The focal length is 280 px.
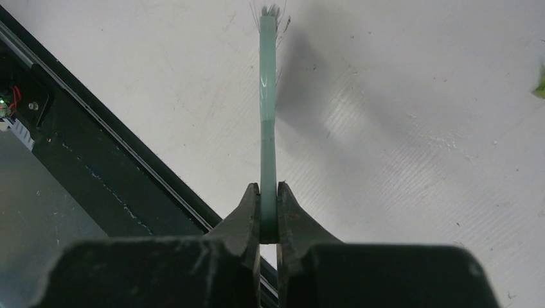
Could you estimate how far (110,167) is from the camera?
411 mm

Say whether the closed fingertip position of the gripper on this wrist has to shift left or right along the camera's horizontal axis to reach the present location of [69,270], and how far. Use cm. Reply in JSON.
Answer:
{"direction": "left", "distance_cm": 2.3}

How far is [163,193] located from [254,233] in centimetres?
33.9

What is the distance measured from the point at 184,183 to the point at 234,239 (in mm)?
319

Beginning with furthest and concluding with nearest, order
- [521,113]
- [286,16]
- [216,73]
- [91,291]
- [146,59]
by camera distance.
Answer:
[146,59] > [216,73] > [286,16] > [521,113] > [91,291]

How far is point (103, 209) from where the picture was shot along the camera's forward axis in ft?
1.38

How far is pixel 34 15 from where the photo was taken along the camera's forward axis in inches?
16.45

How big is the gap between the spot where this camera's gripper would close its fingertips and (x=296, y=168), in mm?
171

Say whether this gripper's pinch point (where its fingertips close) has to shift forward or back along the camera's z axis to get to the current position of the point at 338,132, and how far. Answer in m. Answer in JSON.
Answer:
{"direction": "forward", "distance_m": 0.148}

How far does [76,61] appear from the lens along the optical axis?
15.84 inches

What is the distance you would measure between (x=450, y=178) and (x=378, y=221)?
8.2 centimetres

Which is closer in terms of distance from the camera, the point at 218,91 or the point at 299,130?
the point at 299,130

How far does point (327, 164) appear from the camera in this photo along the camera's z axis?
0.31 m

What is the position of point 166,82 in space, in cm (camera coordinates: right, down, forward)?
(-13.9, -9.6, 35.8)

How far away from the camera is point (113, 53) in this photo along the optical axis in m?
0.38

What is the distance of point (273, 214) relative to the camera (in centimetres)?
10.9

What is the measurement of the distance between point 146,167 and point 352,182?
282mm

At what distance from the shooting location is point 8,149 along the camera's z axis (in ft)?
1.57

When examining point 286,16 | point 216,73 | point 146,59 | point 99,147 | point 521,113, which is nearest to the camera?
point 521,113

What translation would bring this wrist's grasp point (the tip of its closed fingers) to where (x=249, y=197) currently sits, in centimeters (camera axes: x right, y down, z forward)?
(-0.8, -0.1, -3.5)

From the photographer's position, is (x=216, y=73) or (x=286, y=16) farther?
(x=216, y=73)

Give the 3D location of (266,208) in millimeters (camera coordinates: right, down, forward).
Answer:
(-3, 21, 109)

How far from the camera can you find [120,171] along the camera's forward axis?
1.332ft

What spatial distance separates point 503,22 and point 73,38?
519mm

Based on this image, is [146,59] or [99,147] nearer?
[146,59]

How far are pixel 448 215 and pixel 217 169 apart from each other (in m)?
0.26

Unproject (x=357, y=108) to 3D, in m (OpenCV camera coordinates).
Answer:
(0.088, -0.050, 0.288)
